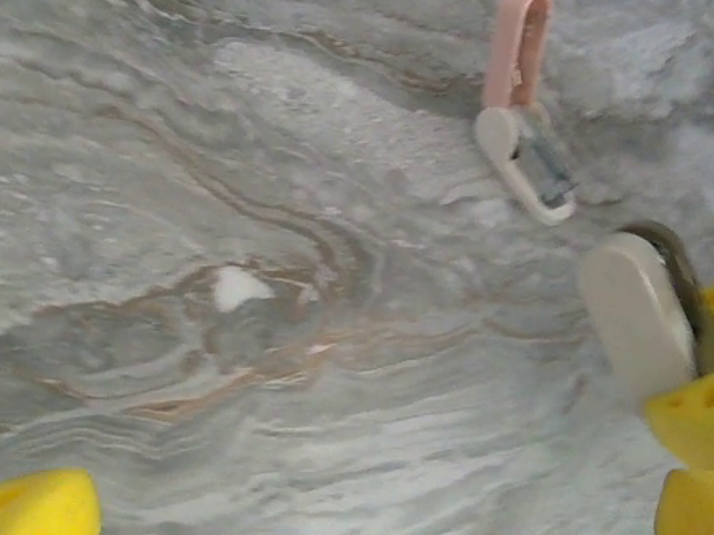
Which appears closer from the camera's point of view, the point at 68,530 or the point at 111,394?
the point at 68,530

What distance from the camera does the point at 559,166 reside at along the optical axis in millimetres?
316

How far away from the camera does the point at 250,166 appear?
26.8 centimetres

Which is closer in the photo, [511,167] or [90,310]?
[90,310]

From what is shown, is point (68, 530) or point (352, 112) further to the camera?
point (352, 112)

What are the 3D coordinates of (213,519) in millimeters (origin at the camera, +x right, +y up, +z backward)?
(-44, -77, -195)

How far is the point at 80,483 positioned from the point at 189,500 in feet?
0.374

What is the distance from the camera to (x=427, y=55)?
350mm

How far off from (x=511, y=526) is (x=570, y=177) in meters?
0.172

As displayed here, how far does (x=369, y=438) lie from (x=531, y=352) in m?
0.088

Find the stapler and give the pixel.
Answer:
(523, 104)

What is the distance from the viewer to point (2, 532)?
0.237 ft

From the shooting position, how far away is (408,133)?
12.30 inches

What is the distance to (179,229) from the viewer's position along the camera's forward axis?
241 mm

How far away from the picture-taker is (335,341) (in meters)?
0.241

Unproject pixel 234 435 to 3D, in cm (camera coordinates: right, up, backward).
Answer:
(-4.0, -5.5, -21.0)

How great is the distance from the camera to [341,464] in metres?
0.219

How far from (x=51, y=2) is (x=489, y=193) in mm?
215
